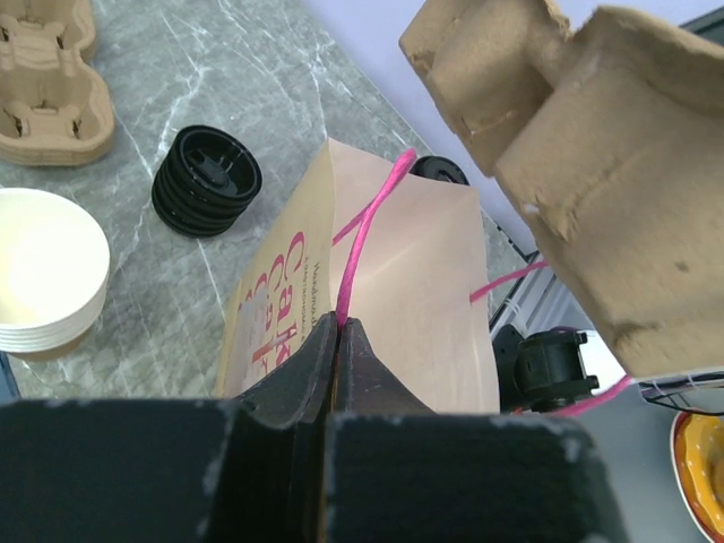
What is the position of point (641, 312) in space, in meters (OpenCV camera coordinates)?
(0.069, 0.009, 0.108)

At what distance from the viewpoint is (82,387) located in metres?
0.372

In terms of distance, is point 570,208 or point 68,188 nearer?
point 570,208

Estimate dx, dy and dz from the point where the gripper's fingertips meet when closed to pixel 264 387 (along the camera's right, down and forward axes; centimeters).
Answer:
(-1.3, 0.4, -6.3)

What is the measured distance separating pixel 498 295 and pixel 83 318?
54.9 centimetres

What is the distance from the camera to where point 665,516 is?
0.645 meters

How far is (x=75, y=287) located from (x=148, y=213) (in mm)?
214

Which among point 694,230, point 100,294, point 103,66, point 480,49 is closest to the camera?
point 694,230

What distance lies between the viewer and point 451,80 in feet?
0.566

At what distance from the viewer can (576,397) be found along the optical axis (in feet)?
1.479

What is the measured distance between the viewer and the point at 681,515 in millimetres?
662

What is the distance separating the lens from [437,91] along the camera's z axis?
7.05 inches

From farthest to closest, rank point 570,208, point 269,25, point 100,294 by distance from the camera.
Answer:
point 269,25 > point 100,294 > point 570,208

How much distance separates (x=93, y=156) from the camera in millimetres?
407

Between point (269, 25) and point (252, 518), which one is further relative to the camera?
point (269, 25)

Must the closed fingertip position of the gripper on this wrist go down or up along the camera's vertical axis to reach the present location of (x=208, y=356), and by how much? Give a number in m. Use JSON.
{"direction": "down", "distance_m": 0.063}

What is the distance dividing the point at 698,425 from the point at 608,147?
2.667ft

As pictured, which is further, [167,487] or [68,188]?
[68,188]

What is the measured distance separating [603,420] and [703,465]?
177mm

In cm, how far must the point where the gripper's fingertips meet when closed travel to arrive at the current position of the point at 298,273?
9.5

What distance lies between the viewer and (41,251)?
26.0 centimetres

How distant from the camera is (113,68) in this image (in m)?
0.503

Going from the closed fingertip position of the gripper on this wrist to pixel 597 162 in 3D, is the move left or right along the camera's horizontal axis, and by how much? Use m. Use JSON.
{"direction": "right", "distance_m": 0.068}

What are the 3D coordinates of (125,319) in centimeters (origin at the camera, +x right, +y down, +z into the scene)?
(-21.9, 4.2, 40.9)

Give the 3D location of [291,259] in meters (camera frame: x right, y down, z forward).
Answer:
(-0.040, -0.008, 0.254)

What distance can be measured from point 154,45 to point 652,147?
60.3cm

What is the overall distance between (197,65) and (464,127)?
0.497 m
